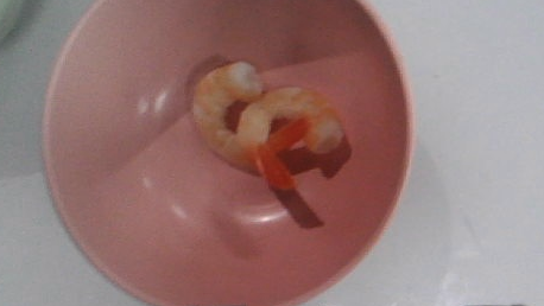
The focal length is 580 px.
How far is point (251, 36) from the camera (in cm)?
24.7
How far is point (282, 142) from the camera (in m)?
0.242
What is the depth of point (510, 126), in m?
0.268
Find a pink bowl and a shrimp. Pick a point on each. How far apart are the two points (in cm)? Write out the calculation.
Pink bowl: pixel (185, 230), depth ≈ 25.6 cm
Shrimp: pixel (252, 148), depth ≈ 24.2 cm
Gap in the image plane ≈ 4.7 cm
Depth gap = 25.6 - 24.2 = 1.4 cm
Distance = sqrt(gap in the image plane^2 + depth gap^2) = sqrt(4.7^2 + 1.4^2) = 4.9 cm
